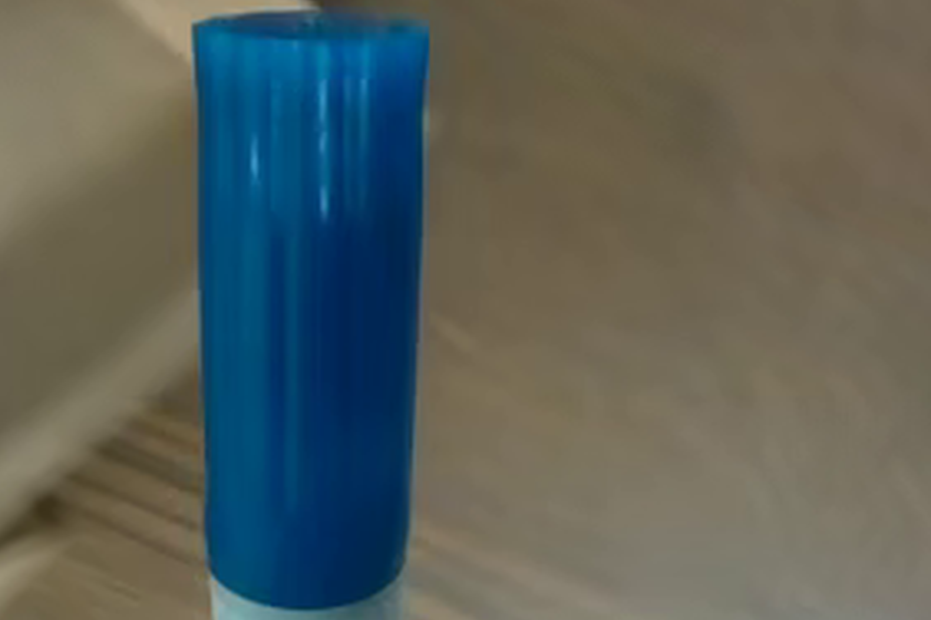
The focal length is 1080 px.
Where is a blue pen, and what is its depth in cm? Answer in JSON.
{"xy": [311, 77], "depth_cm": 6.7}
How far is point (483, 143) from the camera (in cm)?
29.5
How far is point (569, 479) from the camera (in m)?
0.290
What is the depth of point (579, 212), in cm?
29.1
